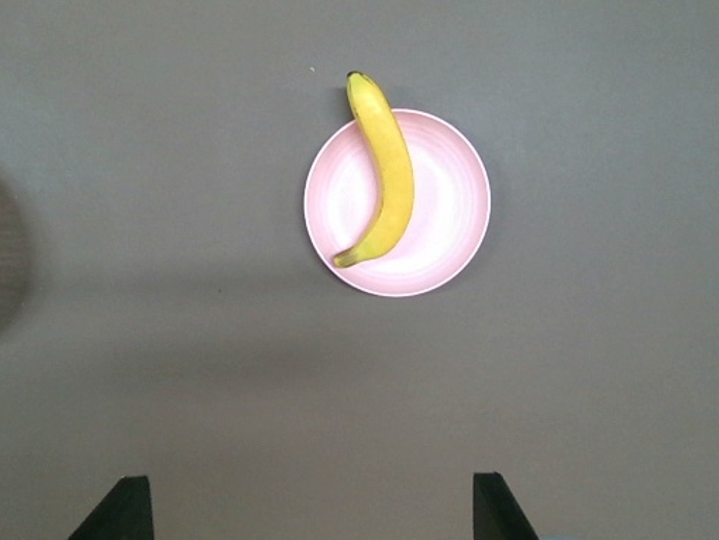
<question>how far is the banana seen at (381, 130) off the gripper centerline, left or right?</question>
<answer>Right by 4.6 centimeters.</answer>
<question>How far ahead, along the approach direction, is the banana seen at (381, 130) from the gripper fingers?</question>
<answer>Approx. 38.5 centimeters.</answer>
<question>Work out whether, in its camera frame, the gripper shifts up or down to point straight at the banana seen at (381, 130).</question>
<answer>Up.</answer>
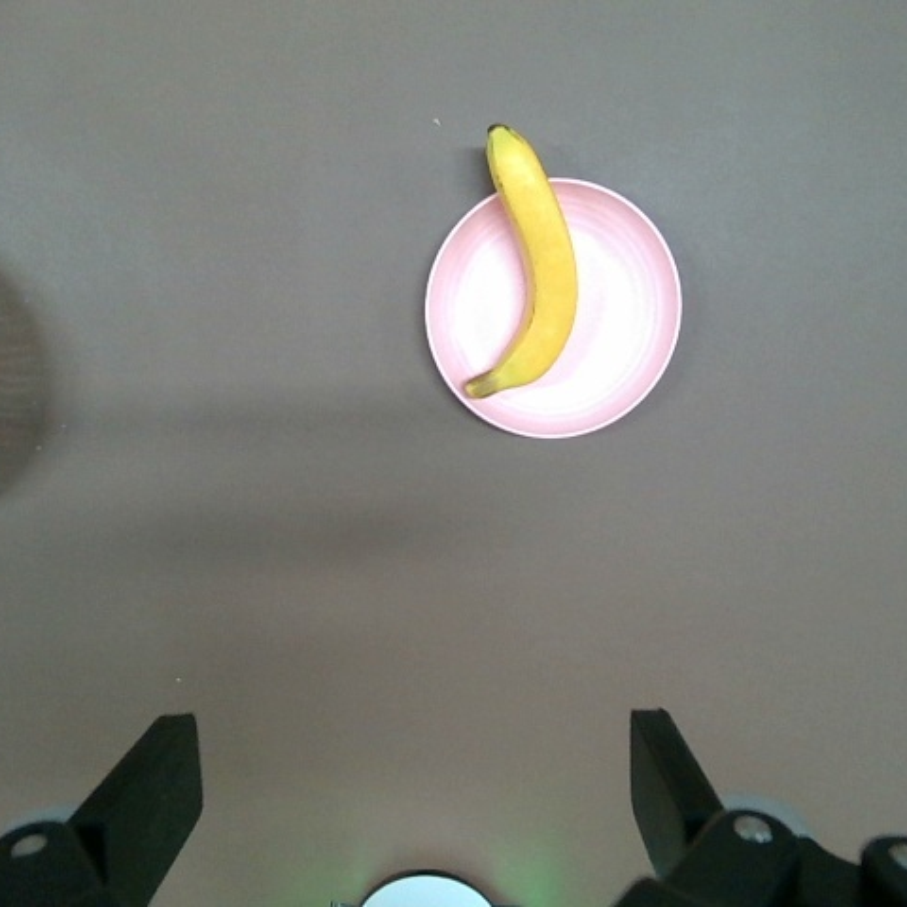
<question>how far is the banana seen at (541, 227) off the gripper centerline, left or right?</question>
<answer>Right by 6.9 centimeters.</answer>
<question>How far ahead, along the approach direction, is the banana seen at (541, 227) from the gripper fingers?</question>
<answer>Approx. 37.3 centimeters.</answer>
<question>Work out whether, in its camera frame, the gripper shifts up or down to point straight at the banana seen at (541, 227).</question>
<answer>Up.</answer>
